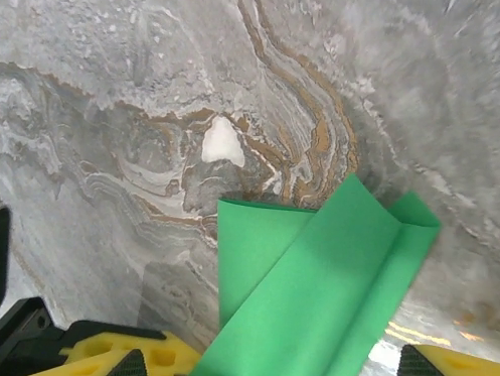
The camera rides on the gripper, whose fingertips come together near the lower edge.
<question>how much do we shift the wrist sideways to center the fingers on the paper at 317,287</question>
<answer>right 14 mm</answer>
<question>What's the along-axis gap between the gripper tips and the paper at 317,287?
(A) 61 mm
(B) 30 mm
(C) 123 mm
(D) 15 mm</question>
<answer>B</answer>
